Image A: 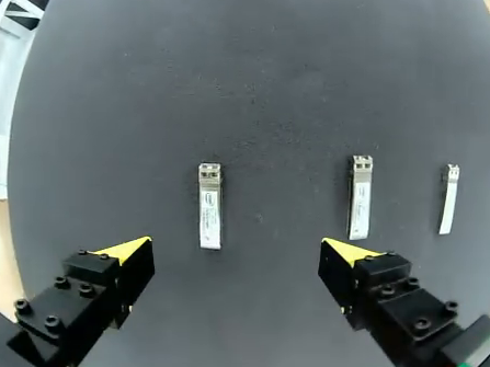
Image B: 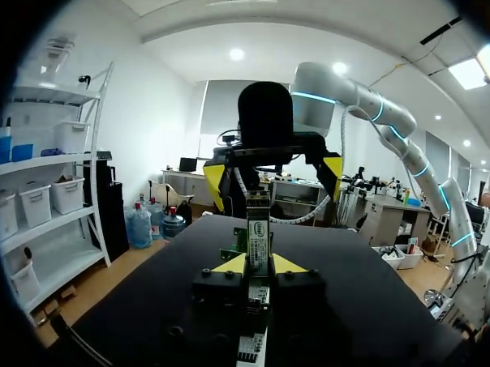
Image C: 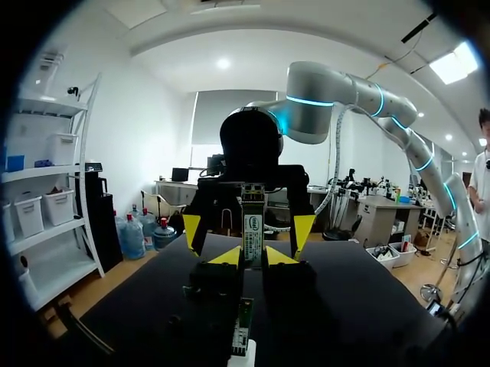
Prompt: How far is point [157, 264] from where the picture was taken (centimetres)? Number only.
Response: 33.6

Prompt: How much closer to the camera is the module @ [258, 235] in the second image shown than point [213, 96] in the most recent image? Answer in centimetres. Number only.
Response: 270.1

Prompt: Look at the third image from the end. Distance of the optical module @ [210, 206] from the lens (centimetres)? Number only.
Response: 15.0

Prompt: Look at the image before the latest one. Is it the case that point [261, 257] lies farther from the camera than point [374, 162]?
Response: Nope

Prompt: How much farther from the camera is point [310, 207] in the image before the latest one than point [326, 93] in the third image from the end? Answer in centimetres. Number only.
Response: 252.0

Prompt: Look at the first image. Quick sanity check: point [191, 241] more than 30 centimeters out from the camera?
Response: Nope

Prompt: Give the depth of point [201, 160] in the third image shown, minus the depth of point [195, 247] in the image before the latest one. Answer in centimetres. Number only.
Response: 251.5

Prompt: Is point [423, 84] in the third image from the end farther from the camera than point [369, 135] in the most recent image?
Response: Nope

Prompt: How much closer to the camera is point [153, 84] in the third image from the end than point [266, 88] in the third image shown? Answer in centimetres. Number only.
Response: 247.0

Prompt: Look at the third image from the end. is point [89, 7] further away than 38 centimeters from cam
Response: Nope

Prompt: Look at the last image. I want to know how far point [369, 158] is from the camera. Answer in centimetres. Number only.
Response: 249.2

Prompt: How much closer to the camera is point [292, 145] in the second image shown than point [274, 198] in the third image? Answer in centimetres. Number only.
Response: 256.0

